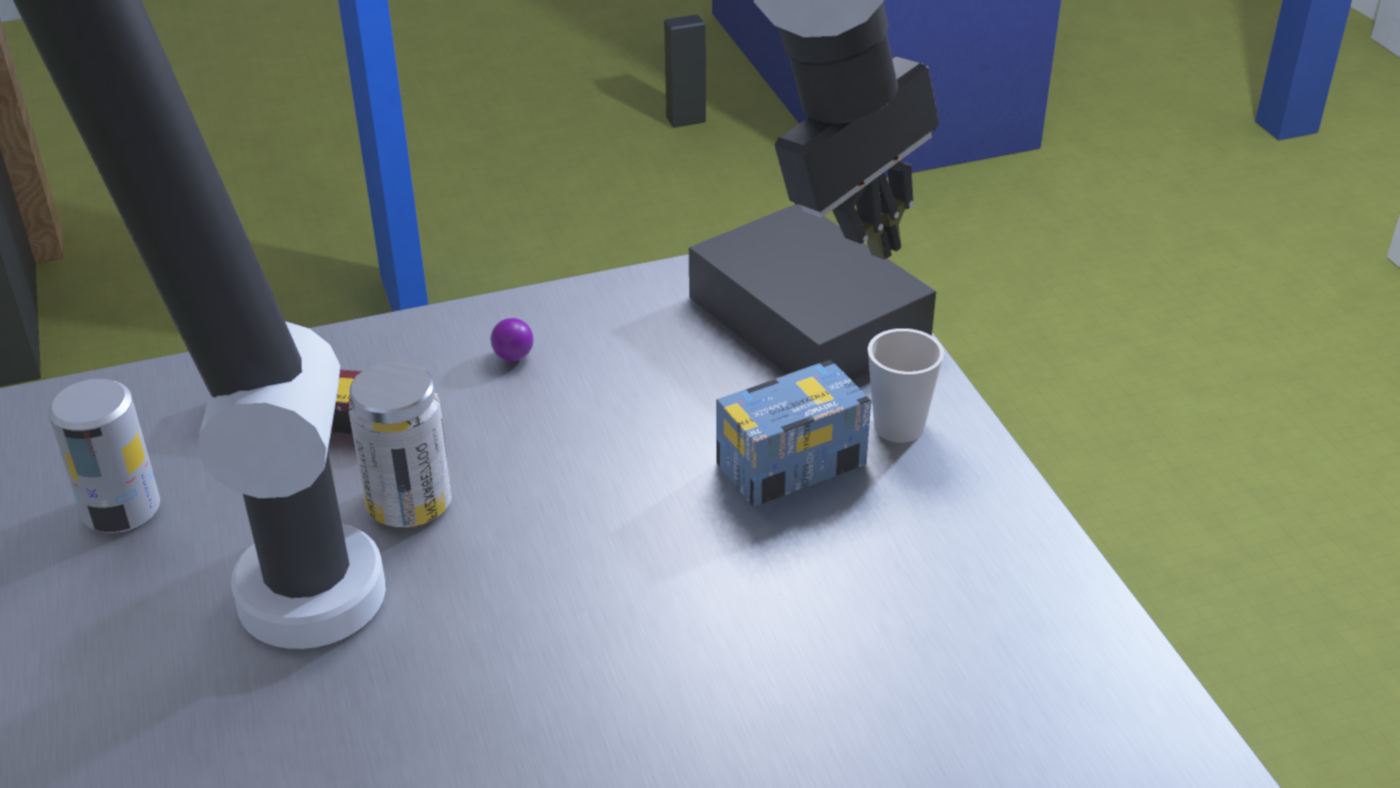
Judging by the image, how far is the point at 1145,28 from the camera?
13.263ft

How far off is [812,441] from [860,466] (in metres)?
0.07

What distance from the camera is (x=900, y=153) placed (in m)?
1.13

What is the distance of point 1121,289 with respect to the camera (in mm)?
3170

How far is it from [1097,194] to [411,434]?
7.844 ft

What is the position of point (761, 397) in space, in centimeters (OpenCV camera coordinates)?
(5.3, 0.3, 143.1)

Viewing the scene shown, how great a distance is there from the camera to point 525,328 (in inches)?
62.12

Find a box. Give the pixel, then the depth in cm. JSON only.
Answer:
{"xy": [792, 432], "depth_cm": 140.1}

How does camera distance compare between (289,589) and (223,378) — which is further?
(289,589)

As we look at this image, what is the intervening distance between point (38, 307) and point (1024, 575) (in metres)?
2.37

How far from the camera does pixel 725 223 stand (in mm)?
3364

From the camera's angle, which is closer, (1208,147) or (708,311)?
(708,311)

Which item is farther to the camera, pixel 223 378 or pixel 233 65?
pixel 233 65

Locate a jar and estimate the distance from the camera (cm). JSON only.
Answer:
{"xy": [400, 444], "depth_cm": 135.0}

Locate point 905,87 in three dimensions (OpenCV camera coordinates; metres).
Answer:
(0.138, -0.206, 1.109)

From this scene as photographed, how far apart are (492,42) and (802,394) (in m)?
2.78

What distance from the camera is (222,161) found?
11.719ft

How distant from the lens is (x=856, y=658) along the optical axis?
1.29 meters

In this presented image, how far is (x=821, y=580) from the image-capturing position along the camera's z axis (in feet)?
4.46
